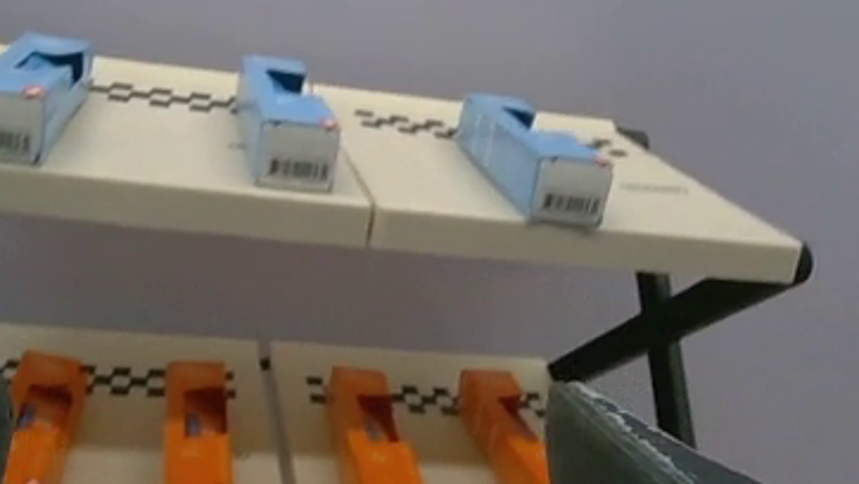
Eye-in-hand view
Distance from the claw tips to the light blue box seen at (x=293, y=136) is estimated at 0.282 meters.
